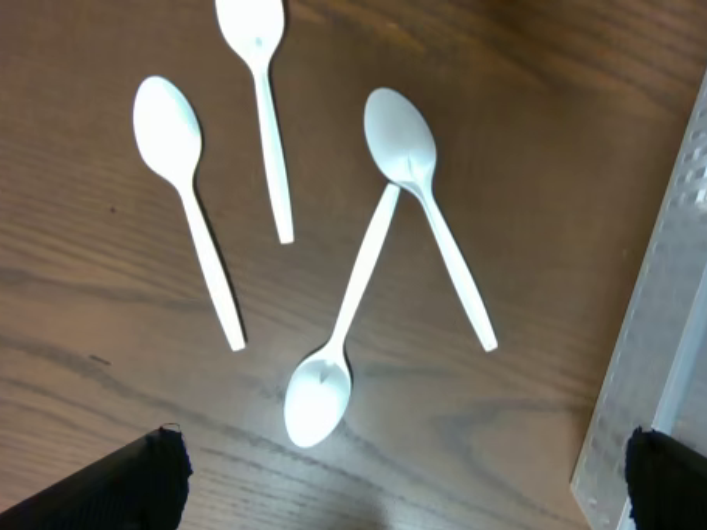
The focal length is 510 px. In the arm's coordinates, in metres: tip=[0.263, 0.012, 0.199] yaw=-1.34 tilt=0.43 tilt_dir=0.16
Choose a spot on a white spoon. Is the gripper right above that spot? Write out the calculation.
White spoon: at (166, 124)
Spot straight below the gripper: (387, 324)
Error right in the picture: about -0.131 m
Error up in the picture: about 0.116 m
Picture right, in the arm's axes = (cos(yaw), sin(yaw)) = (cos(-1.34), sin(-1.34)) = (0.229, -0.973)
Picture up, in the arm's axes = (-sin(yaw), cos(yaw)) = (0.973, 0.229)
Move = error right * picture right + error up * picture up = -0.131 * (0.229, -0.973) + 0.116 * (0.973, 0.229) = (0.083, 0.154) m
New position = tip + move = (0.263, 0.012) + (0.083, 0.154) = (0.346, 0.166) m
Distance to move = sqrt(0.083^2 + 0.154^2) = 0.175 m
Lined up (within 0.02 m)? 0.175 >= 0.02, so no
